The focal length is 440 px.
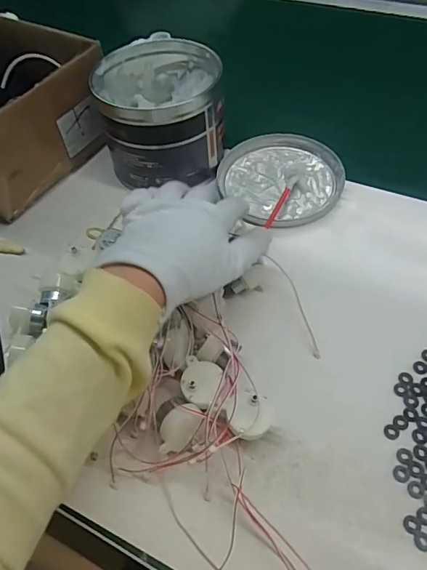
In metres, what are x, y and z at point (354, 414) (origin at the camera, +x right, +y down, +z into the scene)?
(0.103, 0.095, 0.322)

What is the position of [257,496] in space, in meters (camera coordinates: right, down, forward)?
(0.029, 0.139, 0.290)

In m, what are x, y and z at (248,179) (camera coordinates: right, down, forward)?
(0.038, -0.112, 0.470)

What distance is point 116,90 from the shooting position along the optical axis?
48.6cm

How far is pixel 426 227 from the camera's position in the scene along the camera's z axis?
416 millimetres

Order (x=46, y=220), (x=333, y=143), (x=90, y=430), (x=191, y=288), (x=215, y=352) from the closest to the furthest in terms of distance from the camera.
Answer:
(x=90, y=430)
(x=191, y=288)
(x=215, y=352)
(x=46, y=220)
(x=333, y=143)

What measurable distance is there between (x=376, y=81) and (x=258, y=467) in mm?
886

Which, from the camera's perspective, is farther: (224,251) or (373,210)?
(373,210)

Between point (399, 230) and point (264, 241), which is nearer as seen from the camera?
point (264, 241)

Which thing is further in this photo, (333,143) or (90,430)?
(333,143)

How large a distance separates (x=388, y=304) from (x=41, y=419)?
279 millimetres

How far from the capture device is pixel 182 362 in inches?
12.95

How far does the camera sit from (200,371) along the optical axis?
1.064 ft

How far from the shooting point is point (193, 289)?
29.2 cm

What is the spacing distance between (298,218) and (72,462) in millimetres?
296

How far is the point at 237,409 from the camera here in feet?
0.99

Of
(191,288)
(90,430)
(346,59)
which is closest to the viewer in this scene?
(90,430)

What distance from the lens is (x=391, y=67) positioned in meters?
0.89

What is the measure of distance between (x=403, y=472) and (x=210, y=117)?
0.34 meters

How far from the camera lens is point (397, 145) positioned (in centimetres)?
95.4

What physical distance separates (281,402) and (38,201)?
33.3 cm

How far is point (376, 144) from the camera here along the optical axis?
985mm

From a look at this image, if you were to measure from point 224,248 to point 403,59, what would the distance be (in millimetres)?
774
